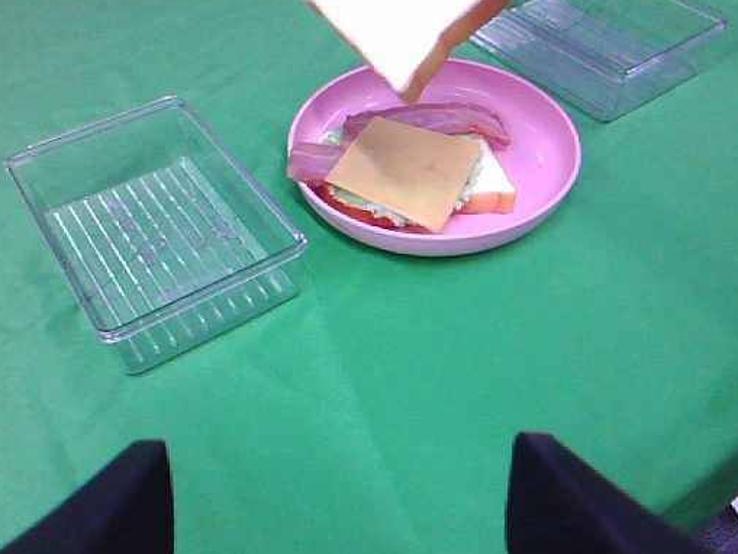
Q1. Sideways move to line up with the bread at pixel [405, 26], please. In centimeters, please.
A1. 4.1 to the right

Q2. How far must you still advance to be level with the yellow cheese square at pixel [412, 170]? In centimeters, please. Number only.
A2. 39.4

Q3. Is the yellow cheese square at pixel [412, 170] right of the gripper or left of it?
A3. right

